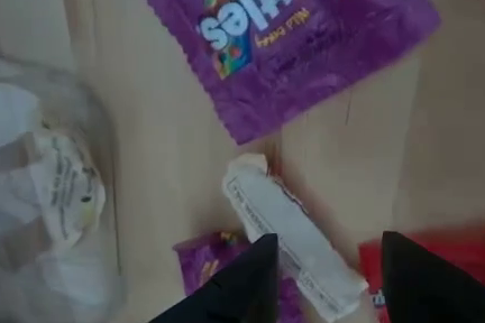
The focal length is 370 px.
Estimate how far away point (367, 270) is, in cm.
15.1
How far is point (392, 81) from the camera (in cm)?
11.9
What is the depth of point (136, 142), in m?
0.162
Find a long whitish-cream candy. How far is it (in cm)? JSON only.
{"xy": [270, 211], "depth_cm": 13.9}
